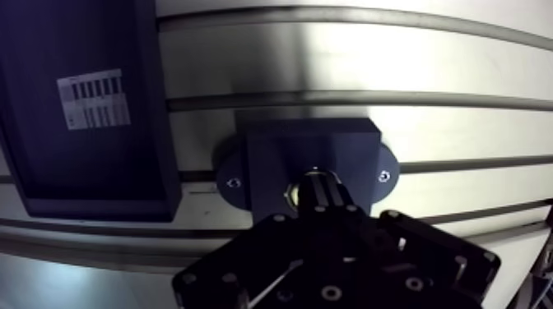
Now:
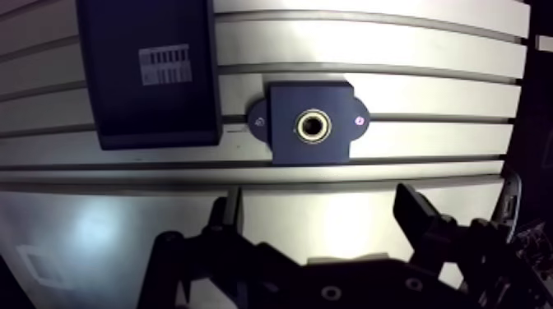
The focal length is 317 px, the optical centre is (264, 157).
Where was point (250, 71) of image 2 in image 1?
[217, 106]
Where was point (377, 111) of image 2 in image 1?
[409, 159]
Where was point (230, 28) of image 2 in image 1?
[183, 40]
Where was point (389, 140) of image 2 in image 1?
[421, 197]
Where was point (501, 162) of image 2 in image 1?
[548, 207]
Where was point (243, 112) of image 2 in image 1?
[209, 167]
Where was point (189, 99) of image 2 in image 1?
[130, 150]
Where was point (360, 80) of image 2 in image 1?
[386, 115]
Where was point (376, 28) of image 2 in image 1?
[411, 35]
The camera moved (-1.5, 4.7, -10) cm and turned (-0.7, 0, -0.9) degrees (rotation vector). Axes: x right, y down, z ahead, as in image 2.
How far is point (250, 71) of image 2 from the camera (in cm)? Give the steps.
Match in image 1: (217, 106)
Lens distortion: small
Without the rotation = (217, 106) rotated by (0.7, 0, 0.9) degrees = (218, 101)
Disparity in x = 218 - 250 = -32 px
Pixels from centre = 218 - 264 = -46 px
Depth = (focal length * move right - pixels from centre * move ahead) / disparity = (317 * (-1.5) - (-46) * (-10)) / (-32) = (-475.5 - 460) / (-32) = -935.5 / (-32) = 29.2 cm
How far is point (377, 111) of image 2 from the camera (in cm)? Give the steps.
Match in image 1: (409, 159)
Lens distortion: too large to triangulate
Depth by eye: about 30.1 cm
